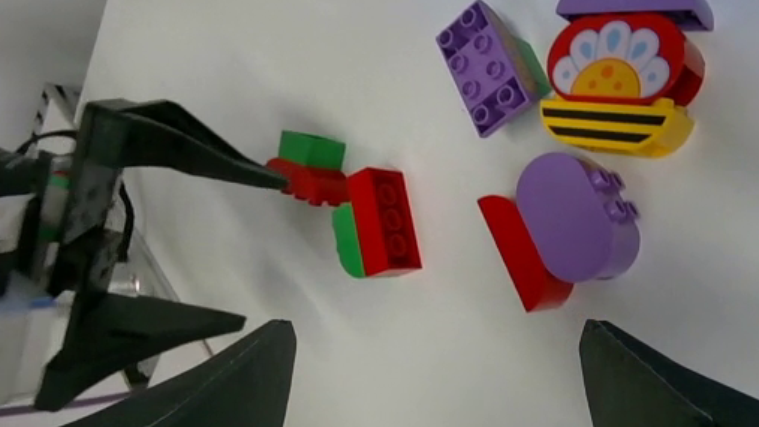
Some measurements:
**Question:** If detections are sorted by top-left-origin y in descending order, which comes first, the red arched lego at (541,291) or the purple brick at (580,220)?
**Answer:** the red arched lego

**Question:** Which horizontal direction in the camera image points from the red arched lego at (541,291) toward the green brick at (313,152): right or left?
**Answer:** left

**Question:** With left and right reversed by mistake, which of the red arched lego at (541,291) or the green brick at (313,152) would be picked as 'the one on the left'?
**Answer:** the red arched lego

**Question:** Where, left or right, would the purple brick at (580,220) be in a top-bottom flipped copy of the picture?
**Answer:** right

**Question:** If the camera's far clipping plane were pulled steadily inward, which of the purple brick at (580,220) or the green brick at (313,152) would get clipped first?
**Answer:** the green brick

